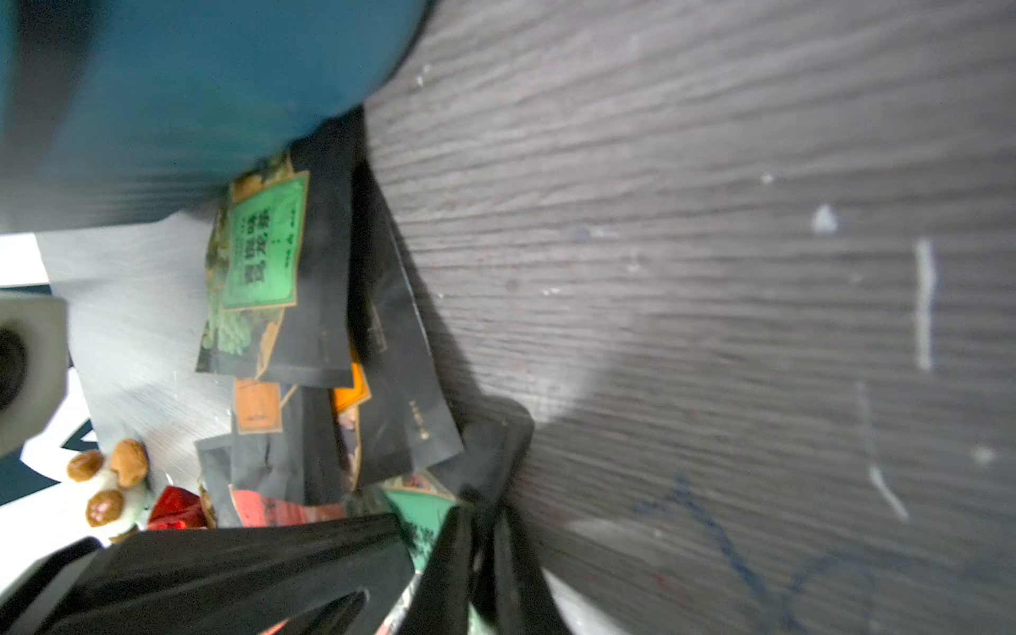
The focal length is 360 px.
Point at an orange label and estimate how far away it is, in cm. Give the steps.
Position in the image: (255, 395)
Edge pixels: (257, 380), (259, 432)
Size in pixels = √((259 − 257)² + (432 − 380)²) = 52 px
True size ≈ 1.8 cm
Depth = focal length × true size / size in pixels = 360 × 1.8 / 52 = 12.5 cm
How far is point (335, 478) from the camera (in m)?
0.11
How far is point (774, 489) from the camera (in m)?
0.06
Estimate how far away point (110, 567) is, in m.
0.09
